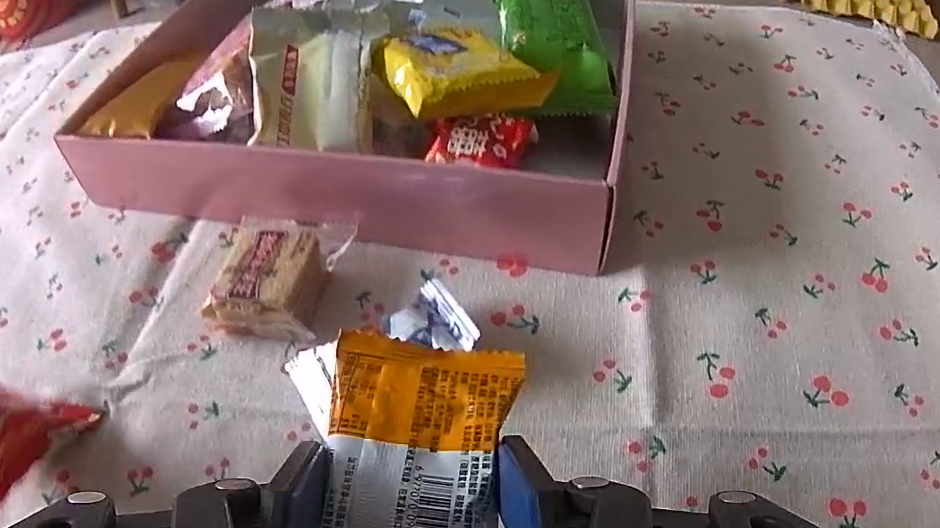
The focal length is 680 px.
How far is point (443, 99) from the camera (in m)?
0.245
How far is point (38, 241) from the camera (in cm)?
30.4
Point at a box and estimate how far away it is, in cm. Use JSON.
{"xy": [547, 213], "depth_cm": 23.3}
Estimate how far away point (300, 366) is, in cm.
23.2
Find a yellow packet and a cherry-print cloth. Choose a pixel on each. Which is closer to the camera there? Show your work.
Yellow packet: pixel (447, 71), depth ≈ 25.6 cm
Cherry-print cloth: pixel (823, 319), depth ≈ 21.9 cm
Depths: 21.9 < 25.6
Closer to the camera: cherry-print cloth
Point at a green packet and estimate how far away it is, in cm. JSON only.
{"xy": [547, 22], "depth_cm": 28.8}
